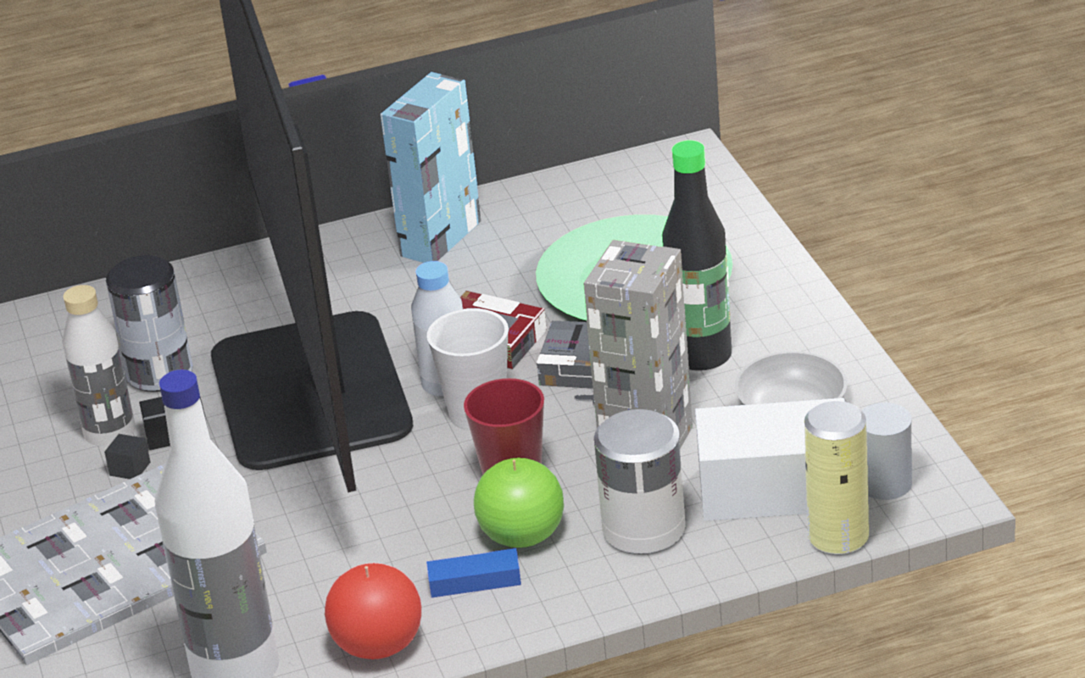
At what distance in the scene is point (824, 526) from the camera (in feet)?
7.743

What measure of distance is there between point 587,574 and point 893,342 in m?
1.385

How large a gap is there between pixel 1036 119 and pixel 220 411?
6.141 ft

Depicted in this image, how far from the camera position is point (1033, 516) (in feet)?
11.031

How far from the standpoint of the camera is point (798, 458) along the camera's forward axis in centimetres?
239.2

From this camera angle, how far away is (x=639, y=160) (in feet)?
9.656

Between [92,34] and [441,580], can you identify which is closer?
[441,580]

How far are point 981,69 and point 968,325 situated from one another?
27.39 inches

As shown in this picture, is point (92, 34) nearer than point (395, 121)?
No

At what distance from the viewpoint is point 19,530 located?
2.485 meters

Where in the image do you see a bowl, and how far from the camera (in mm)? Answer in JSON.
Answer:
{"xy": [790, 379], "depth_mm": 2585}

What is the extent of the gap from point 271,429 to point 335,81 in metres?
0.423

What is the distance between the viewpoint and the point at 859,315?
3.744m

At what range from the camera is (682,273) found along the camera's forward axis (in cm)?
255.8

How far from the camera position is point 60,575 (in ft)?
7.963

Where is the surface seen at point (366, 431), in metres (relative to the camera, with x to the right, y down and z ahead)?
(-0.166, 0.087, 2.568)

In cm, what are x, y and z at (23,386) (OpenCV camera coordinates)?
(-51.3, 4.7, 269.4)
